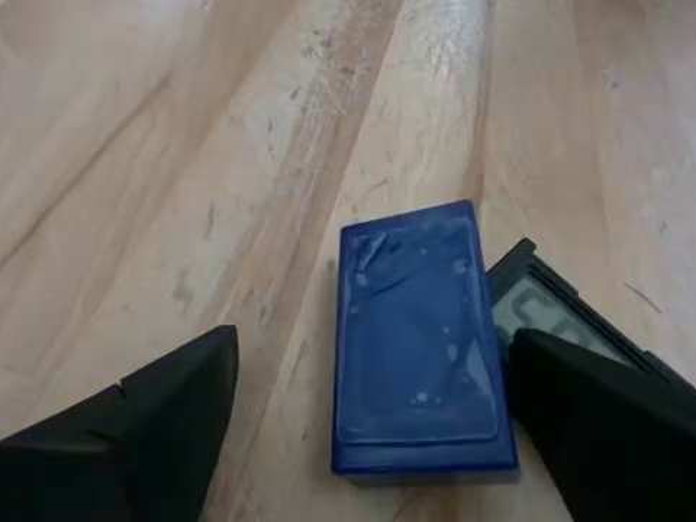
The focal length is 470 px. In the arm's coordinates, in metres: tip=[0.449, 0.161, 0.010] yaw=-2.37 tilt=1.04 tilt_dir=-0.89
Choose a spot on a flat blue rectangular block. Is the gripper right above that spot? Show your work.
Flat blue rectangular block: pixel (418, 341)
Spot straight below the gripper: (370, 340)
Offset right in the image: about 0.006 m
Offset up in the image: about -0.006 m
Image right, in the arm's axes = (cos(yaw), sin(yaw)) = (cos(-2.37), sin(-2.37)) = (-0.717, -0.697)
Image up, in the arm's axes = (-sin(yaw), cos(yaw)) = (0.697, -0.717)
Move = offset right * image right + offset up * image up = 0.006 * (-0.717, -0.697) + (-0.006) * (0.697, -0.717) = (-0.008, 0.000) m
Goal = tip + move = (0.449, 0.161) + (-0.008, 0.000) = (0.441, 0.161) m
Length of the move = sqrt((-0.008)^2 + 0.000^2) = 0.008 m
Lined up (within 0.02 m)? 0.008 < 0.02, so yes
